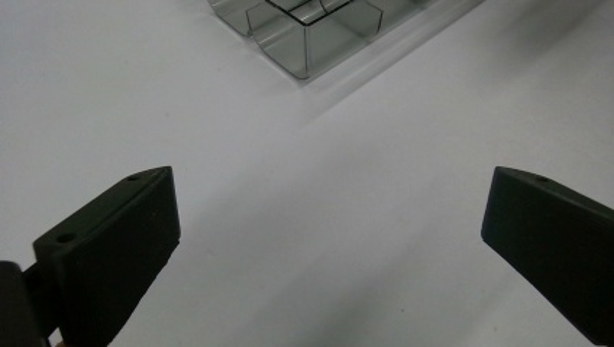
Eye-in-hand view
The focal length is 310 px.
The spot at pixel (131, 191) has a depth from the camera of 7.6 cm.
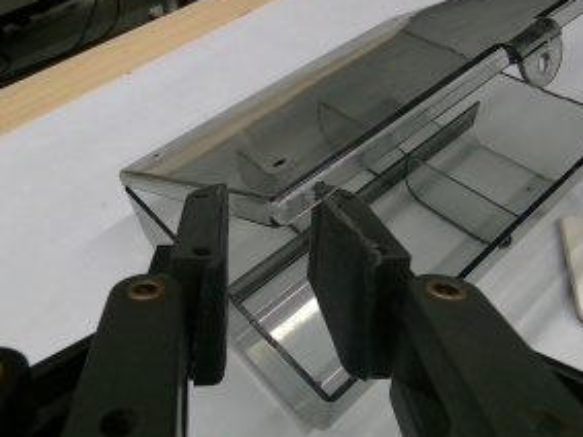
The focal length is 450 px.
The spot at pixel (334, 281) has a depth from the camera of 9.0 cm.
